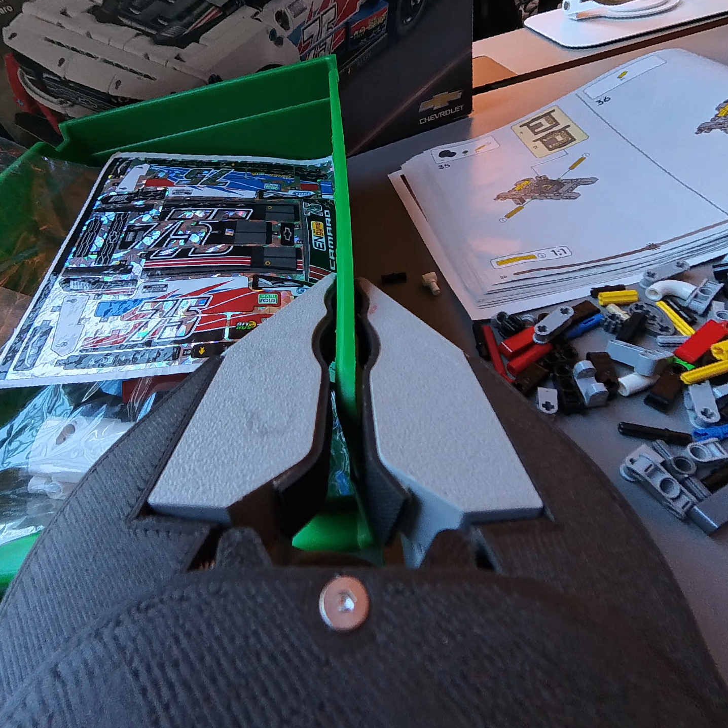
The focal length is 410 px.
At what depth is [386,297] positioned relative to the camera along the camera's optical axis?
116mm

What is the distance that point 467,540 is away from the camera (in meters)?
0.064

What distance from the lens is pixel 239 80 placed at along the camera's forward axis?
0.261 meters

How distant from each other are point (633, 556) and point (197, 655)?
0.193 ft

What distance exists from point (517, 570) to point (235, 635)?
0.038 meters

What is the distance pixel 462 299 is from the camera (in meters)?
0.241

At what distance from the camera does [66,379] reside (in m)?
0.168

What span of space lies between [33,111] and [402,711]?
1.292 ft

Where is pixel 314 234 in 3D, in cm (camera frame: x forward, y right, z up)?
(23.5, -3.0, 8.0)

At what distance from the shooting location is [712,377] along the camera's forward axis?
6.96 inches

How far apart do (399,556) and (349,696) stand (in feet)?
0.419

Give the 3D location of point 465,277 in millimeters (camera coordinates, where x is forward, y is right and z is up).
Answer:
(252, 63, 57)

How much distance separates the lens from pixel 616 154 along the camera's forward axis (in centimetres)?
28.3

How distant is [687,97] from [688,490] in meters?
0.292

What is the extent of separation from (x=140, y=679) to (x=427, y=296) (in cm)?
22.4

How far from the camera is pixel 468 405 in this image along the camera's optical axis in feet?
0.278

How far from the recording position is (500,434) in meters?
0.080

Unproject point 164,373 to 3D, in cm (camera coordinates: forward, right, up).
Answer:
(17.1, -8.5, -0.2)
